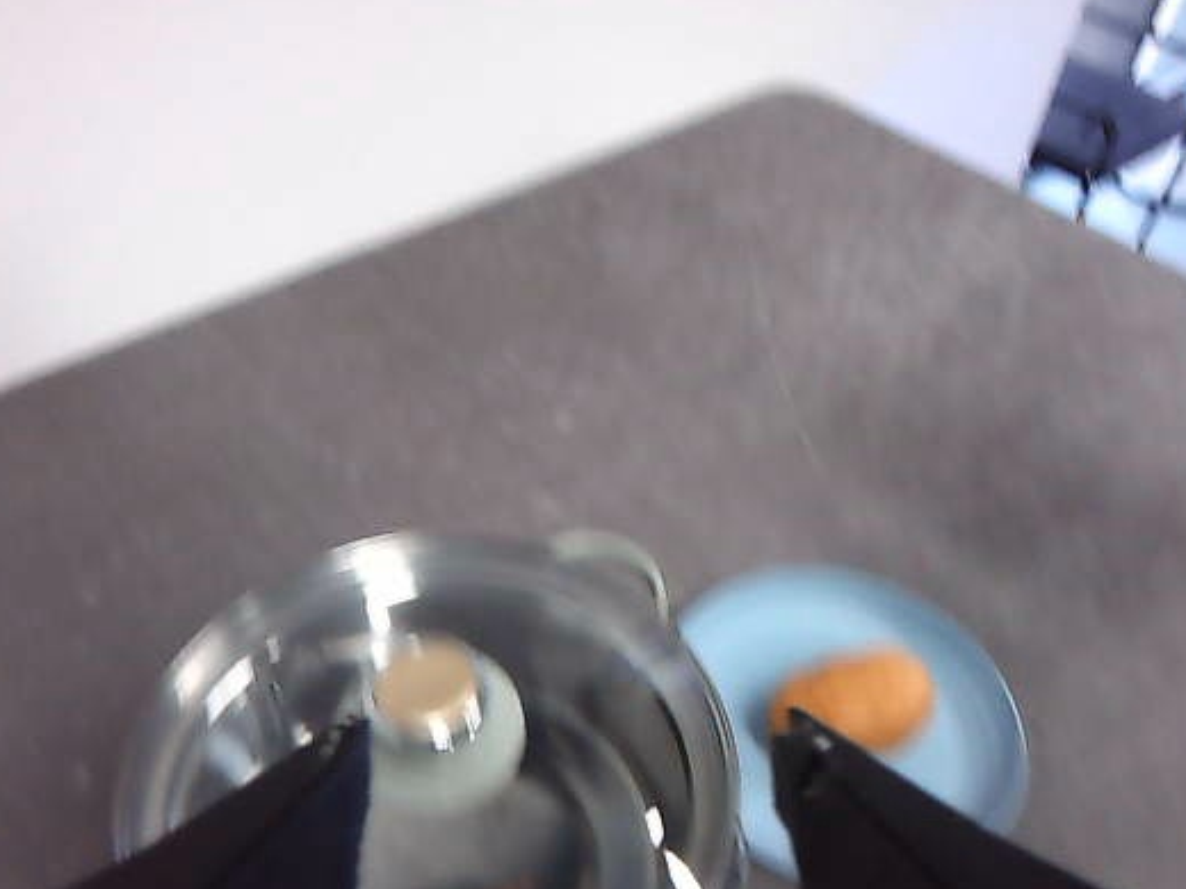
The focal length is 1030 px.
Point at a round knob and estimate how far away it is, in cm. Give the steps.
Position in the image: (427, 689)
Edge pixels: (374, 699), (477, 693)
Apparent size = sqrt((477 - 374)^2 + (699 - 693)^2) = 103 px
True size ≈ 3.7 cm
Depth = focal length * true size / apparent size = 1030 * 3.7 / 103 = 37.0 cm
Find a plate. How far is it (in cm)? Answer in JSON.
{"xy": [776, 621], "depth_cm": 63.0}
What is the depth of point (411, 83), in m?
0.85
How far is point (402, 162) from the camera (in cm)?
89.0
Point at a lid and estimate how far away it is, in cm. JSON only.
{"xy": [548, 865], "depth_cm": 41.9}
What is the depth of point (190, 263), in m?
0.81
